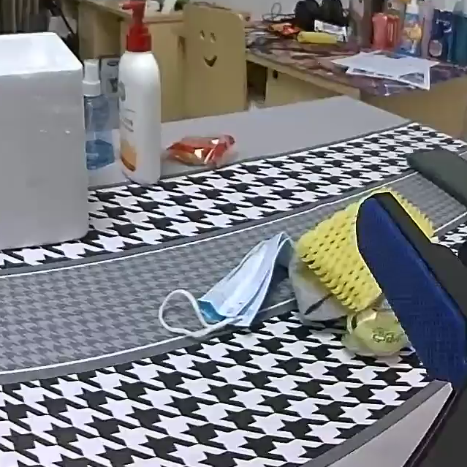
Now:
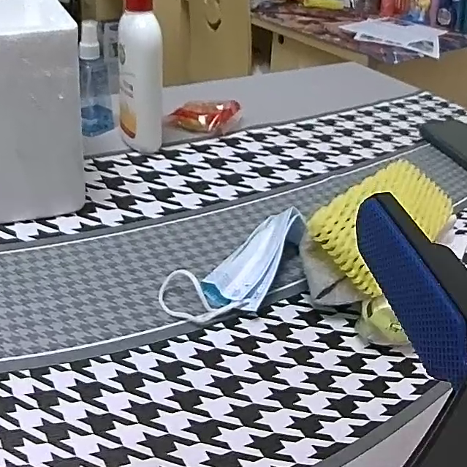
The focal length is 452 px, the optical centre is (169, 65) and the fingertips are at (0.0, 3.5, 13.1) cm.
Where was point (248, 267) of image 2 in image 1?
[242, 287]
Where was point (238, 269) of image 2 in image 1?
[232, 289]
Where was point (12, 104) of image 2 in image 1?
[21, 138]
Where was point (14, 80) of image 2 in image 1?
[22, 115]
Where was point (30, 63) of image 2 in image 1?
[39, 100]
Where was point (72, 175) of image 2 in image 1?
[77, 205]
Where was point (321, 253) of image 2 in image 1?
[308, 273]
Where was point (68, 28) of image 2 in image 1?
[74, 69]
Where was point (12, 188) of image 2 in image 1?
[21, 215]
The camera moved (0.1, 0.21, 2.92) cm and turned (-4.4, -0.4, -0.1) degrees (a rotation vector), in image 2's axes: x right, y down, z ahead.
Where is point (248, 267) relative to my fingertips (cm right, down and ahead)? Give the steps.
In image 1: (242, 287)
Lens distortion: too large to triangulate
Estimated depth ≈ 28.0 cm
Right of the camera ≈ 5.4 cm
Down from the camera ≈ 13.6 cm
From the fingertips = (right, down, depth) − fingertips = (5.4, 13.6, 28.0) − (0.0, 3.5, 13.1) = (5.4, 10.1, 14.9) cm
Is that point where the fingertips would close? no
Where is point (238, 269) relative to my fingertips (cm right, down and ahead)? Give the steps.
In image 1: (232, 289)
Lens distortion: too large to triangulate
Estimated depth ≈ 28.0 cm
Right of the camera ≈ 4.7 cm
Down from the camera ≈ 13.7 cm
From the fingertips = (right, down, depth) − fingertips = (4.7, 13.7, 28.0) − (0.0, 3.5, 13.1) = (4.7, 10.2, 14.9) cm
Is that point where the fingertips would close? no
